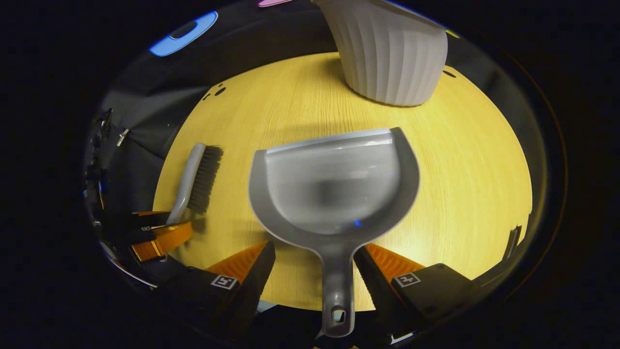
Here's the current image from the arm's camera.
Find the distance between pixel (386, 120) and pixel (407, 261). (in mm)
235 mm
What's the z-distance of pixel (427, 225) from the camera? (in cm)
15.7 cm
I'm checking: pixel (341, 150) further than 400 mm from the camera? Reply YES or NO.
NO
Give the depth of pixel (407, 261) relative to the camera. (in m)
0.093 m
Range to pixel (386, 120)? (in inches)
8.8 in
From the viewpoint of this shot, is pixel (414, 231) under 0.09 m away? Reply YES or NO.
NO
